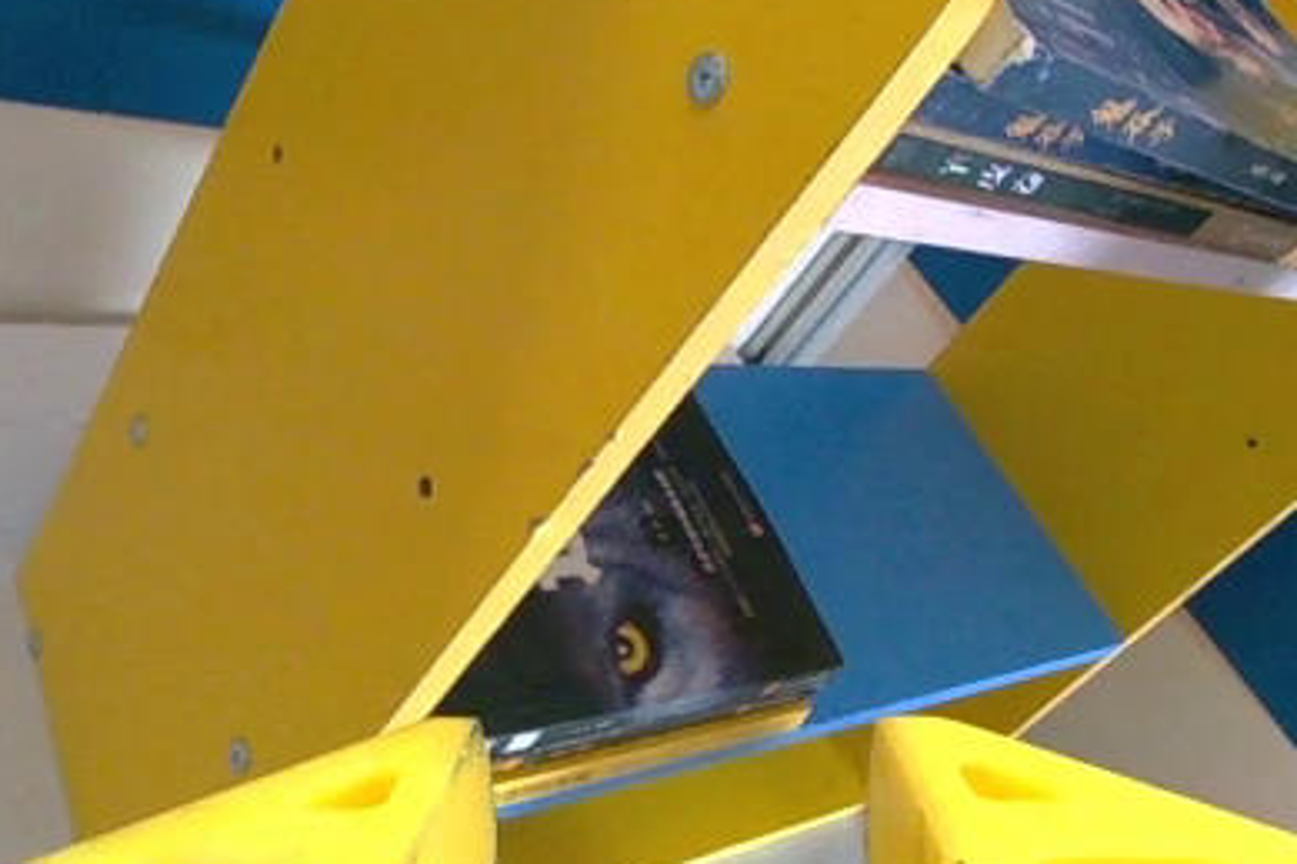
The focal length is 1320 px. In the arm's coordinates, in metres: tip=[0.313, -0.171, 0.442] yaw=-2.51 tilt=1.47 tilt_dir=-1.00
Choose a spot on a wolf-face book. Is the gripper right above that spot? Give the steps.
Wolf-face book: pixel (658, 625)
Going straight down, the gripper lands: below the image
Gap right in the image: about 0.132 m
Gap up in the image: about 0.269 m
Image right, in the arm's axes = (cos(yaw), sin(yaw)) = (cos(-2.51), sin(-2.51)) = (-0.807, -0.590)
Image up, in the arm's axes = (-sin(yaw), cos(yaw)) = (0.590, -0.807)
Move = gap right * image right + gap up * image up = 0.132 * (-0.807, -0.590) + 0.269 * (0.590, -0.807) = (0.052, -0.295) m
Target = tip + move = (0.313, -0.171) + (0.052, -0.295) = (0.365, -0.466) m
Length of the move = sqrt(0.052^2 + (-0.295)^2) = 0.300 m
Lined up (within 0.02 m)? 0.300 >= 0.02, so no
